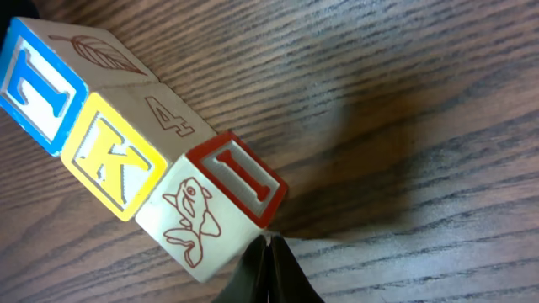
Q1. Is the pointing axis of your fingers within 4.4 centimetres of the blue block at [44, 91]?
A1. No.

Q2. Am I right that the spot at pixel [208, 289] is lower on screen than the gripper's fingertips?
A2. Yes.

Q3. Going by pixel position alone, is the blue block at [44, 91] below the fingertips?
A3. No.

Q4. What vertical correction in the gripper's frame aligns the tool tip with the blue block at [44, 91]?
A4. Up: 0.054 metres.

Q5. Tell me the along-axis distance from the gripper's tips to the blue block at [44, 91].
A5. Approx. 0.007 metres.

